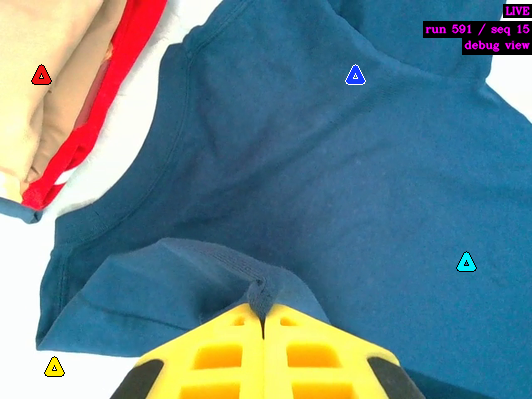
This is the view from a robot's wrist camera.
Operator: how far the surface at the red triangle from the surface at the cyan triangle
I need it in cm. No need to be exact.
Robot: 35 centimeters.
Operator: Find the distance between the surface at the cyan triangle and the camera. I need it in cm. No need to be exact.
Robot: 30 centimeters.
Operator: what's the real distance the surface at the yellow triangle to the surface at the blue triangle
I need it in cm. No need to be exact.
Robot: 34 centimeters.
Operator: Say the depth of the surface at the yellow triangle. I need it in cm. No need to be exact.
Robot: 24 centimeters.
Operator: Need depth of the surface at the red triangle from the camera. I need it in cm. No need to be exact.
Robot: 17 centimeters.
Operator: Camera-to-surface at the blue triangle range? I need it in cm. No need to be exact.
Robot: 28 centimeters.
